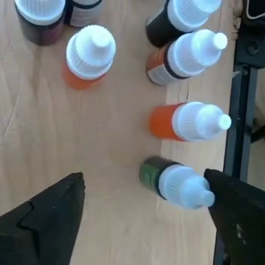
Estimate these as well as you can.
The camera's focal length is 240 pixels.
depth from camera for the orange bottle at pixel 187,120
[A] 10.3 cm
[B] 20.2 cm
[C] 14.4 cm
[A] 10.3 cm
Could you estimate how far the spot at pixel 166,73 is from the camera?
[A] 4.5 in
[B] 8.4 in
[A] 4.5 in
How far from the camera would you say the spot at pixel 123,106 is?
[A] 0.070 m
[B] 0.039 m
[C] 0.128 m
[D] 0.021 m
[C] 0.128 m
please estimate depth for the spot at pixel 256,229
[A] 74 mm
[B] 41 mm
[A] 74 mm
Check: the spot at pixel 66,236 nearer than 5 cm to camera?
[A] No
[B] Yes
[A] No
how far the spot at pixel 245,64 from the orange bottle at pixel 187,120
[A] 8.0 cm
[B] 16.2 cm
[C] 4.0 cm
[A] 8.0 cm
